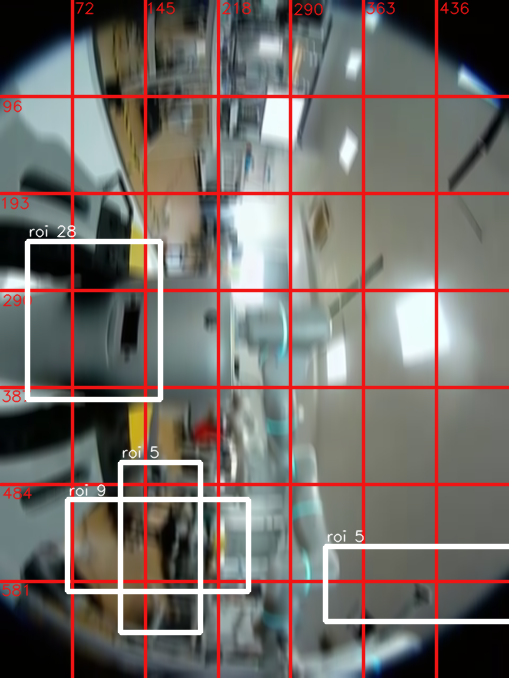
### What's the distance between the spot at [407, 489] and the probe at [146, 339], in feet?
Straight line: 8.0 feet.

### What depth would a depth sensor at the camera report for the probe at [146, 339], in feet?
Around 0.2 feet.

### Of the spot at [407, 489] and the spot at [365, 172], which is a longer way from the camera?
The spot at [365, 172] is further.

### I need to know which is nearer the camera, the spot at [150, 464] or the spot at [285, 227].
That's the spot at [150, 464].

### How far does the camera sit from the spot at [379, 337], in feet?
7.4 feet, roughly.

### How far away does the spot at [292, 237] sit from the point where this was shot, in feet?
Its depth is about 18.0 feet.

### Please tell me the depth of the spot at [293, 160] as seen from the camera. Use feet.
11.6 feet from the camera.

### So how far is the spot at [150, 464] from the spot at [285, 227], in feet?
Best guess: 20.3 feet.

